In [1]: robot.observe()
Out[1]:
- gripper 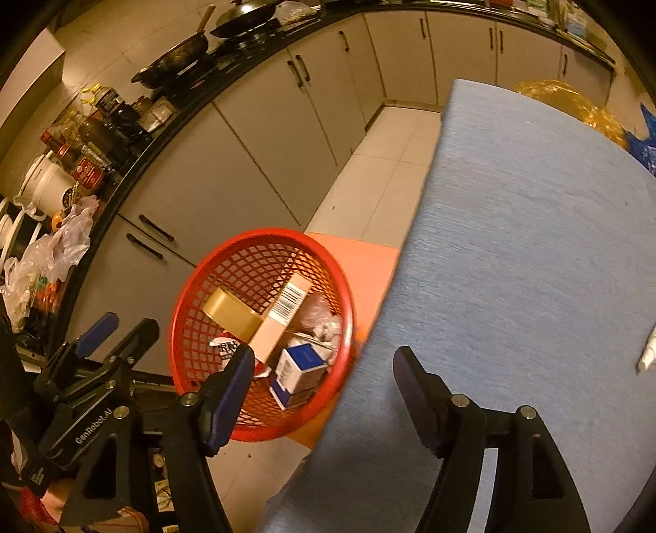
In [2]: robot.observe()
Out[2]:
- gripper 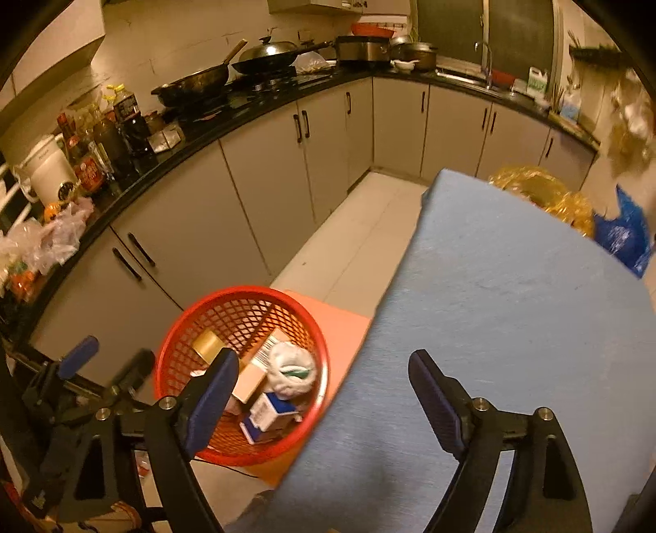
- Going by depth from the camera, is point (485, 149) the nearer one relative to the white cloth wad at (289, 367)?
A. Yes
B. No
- B
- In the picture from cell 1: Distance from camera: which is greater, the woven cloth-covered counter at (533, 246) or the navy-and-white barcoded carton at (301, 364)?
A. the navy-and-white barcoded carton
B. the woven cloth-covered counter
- A
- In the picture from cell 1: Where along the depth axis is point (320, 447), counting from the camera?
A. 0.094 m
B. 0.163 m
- B
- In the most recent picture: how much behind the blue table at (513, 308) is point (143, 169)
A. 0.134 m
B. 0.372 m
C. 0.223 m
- C
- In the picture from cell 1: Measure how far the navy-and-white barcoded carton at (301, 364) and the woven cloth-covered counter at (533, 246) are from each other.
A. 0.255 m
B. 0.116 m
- A
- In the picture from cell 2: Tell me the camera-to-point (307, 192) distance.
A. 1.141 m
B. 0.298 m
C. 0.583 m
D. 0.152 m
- A
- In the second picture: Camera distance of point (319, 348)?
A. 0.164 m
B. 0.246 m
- B
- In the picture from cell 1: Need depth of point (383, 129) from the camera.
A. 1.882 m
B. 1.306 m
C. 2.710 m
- B
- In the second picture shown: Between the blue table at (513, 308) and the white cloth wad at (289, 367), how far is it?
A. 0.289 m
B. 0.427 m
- A
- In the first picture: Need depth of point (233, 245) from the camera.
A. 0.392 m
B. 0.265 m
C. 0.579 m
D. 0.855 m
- B
